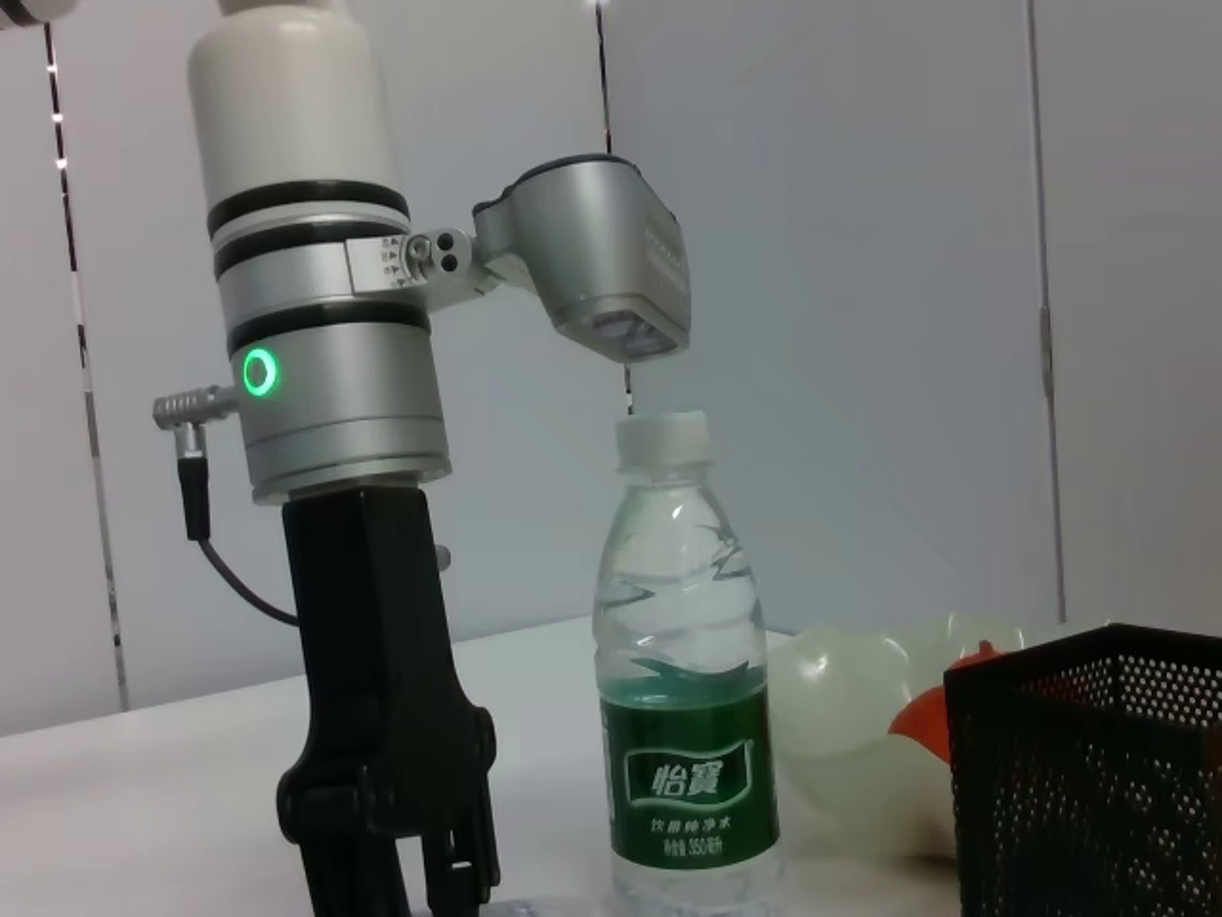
Input: Can you estimate how wide the bottle cap @ <663, 440> actually is?
Output: ~1.7cm
Input: please estimate depth for the bottle cap @ <663, 440>
Output: ~38.6cm
Input: If you measured the bottle cap @ <663, 440> with a tape, what would you get along its longest side?
Output: ~3.1cm
